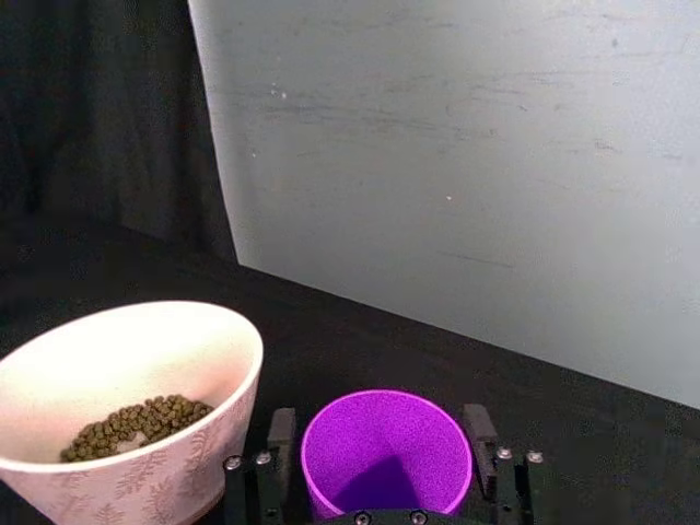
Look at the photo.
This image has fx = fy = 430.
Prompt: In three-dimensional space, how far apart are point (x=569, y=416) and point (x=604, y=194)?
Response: 365 mm

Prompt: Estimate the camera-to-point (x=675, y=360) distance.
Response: 569 mm

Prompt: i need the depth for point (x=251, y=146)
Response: 855 mm

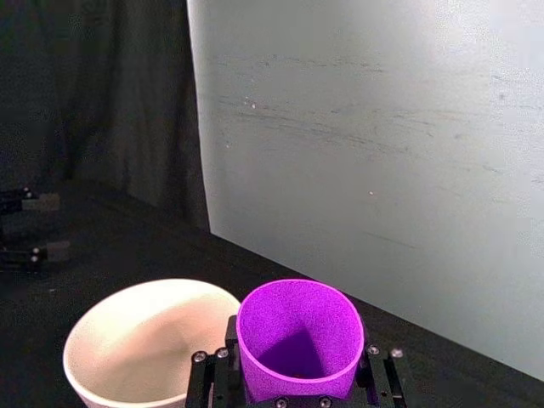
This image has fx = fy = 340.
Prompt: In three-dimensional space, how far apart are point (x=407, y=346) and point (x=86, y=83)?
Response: 833 mm

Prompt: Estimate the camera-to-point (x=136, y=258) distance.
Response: 491 mm

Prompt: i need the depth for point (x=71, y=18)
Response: 715 mm

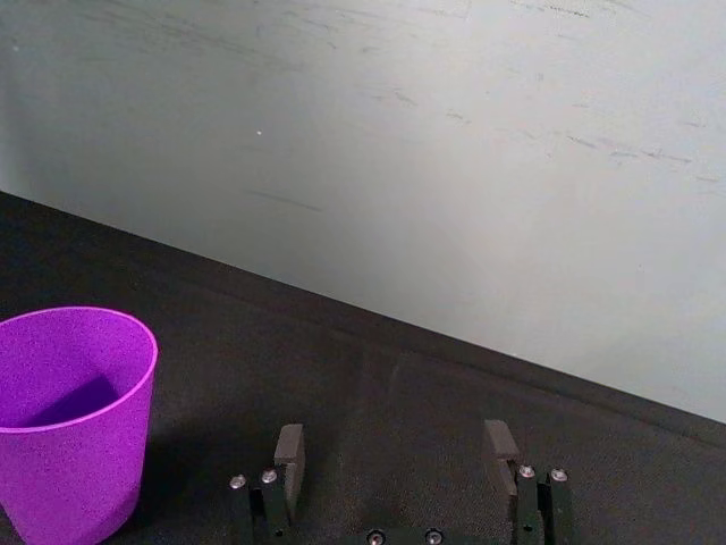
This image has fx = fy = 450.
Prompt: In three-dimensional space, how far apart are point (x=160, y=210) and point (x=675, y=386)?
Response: 872 mm

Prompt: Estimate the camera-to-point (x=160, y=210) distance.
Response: 753 mm

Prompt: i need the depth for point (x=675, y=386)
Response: 680 mm

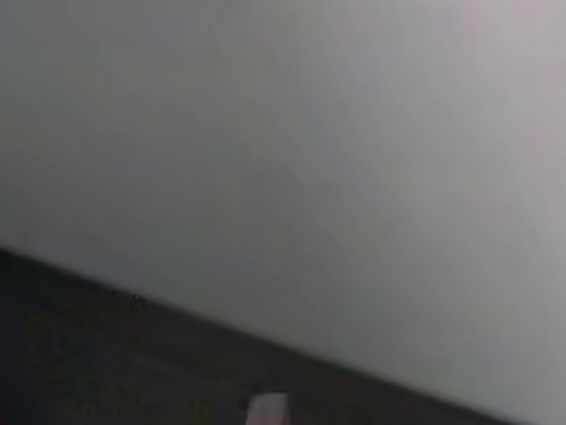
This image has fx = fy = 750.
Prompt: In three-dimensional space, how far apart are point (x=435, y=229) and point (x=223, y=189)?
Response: 219 mm

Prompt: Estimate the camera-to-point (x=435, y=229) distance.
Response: 706 mm

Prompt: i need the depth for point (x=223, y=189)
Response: 778 mm

